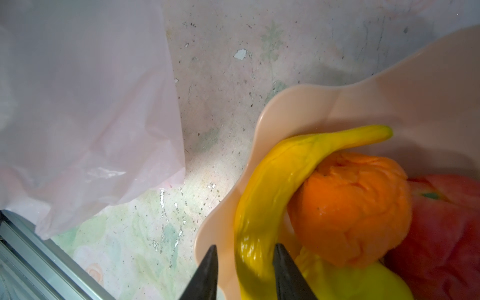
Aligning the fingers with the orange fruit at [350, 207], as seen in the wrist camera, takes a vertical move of 3.1 cm up.
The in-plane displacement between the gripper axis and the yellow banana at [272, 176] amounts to 1.8 cm right and 3.5 cm up.
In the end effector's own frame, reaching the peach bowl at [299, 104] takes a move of 3.4 cm right, 6.8 cm up and 4.0 cm forward.
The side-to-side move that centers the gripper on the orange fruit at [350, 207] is 5.2 cm right.
